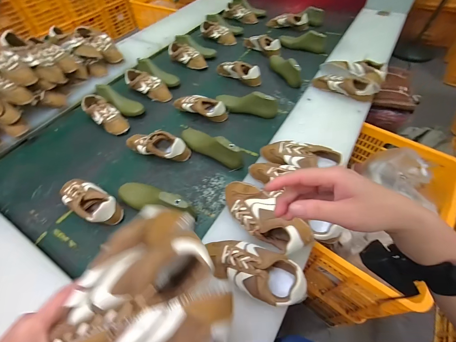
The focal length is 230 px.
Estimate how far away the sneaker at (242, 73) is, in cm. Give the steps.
Opposite edges: (217, 67), (261, 79)
Physical size across the view ≈ 21.5 cm
Size in the image = sqrt((261 - 217)^2 + (79 - 67)^2) = 46 px
Distance from the camera = focal length * physical size / size in the image = 230 * 21.5 / 46 = 107.5 cm
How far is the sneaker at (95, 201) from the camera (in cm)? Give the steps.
Opposite edges: (63, 184), (120, 222)
Physical size across the view ≈ 20.5 cm
Size in the image = sqrt((120 - 63)^2 + (222 - 184)^2) = 69 px
Distance from the camera = focal length * physical size / size in the image = 230 * 20.5 / 69 = 68.3 cm
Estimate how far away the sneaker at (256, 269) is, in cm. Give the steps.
Opposite edges: (206, 247), (306, 282)
Physical size across the view ≈ 23.5 cm
Size in the image = sqrt((306 - 206)^2 + (282 - 247)^2) = 106 px
Distance from the camera = focal length * physical size / size in the image = 230 * 23.5 / 106 = 51.0 cm
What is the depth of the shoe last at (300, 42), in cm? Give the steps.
Opposite edges: (279, 36), (326, 45)
Physical size across the view ≈ 24.8 cm
Size in the image = sqrt((326 - 279)^2 + (45 - 36)^2) = 48 px
Distance from the camera = focal length * physical size / size in the image = 230 * 24.8 / 48 = 118.8 cm
